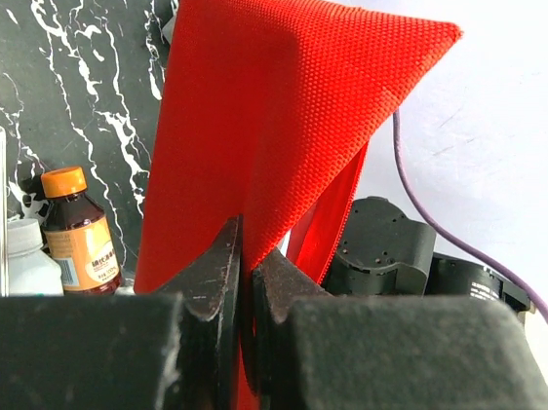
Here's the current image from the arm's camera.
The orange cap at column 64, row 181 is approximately 1.9 centimeters in width.
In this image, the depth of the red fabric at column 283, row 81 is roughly 10.3 centimeters.
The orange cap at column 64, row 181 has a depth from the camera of 27.0 centimeters.
